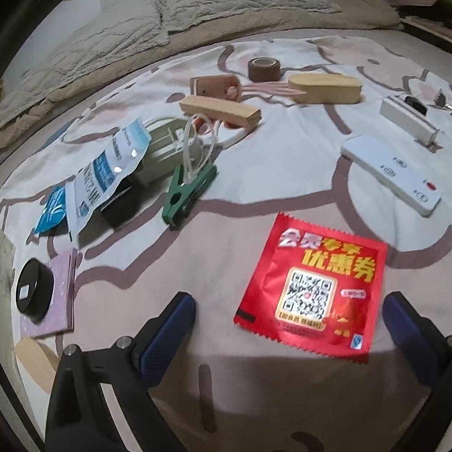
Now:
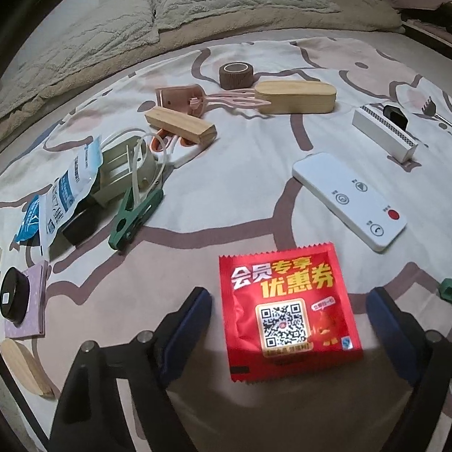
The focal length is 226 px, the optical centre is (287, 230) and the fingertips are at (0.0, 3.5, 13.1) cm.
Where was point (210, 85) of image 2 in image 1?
[240, 78]
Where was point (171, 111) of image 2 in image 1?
[210, 98]
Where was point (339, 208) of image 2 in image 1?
[389, 179]
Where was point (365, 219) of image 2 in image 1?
[411, 188]
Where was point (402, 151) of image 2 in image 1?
[427, 135]
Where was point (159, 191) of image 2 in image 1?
[214, 167]
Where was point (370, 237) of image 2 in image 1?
[419, 202]
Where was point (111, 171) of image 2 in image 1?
[153, 152]
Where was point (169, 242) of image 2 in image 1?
[231, 212]
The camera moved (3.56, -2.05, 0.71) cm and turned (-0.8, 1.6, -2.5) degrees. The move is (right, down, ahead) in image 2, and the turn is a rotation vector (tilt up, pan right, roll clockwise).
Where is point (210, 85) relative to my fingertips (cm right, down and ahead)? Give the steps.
Same point in image 1: (240, 78)
Lens distortion: too large to triangulate
Depth ≈ 21.6 cm
Right of the camera ≈ -9.2 cm
Down from the camera ≈ -17.2 cm
Offset = (right, down, depth) − fingertips = (-9.2, -17.2, 21.6) − (0.0, 3.5, 13.1) = (-9.2, -20.7, 8.5) cm
Between the fingers? no
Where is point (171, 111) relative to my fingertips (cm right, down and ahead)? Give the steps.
Same point in image 1: (210, 98)
Lens distortion: too large to triangulate
Depth ≈ 17.2 cm
Right of the camera ≈ -11.0 cm
Down from the camera ≈ -11.4 cm
Offset = (right, down, depth) − fingertips = (-11.0, -11.4, 17.2) − (0.0, 3.5, 13.1) = (-11.0, -14.9, 4.1) cm
Between the fingers? no
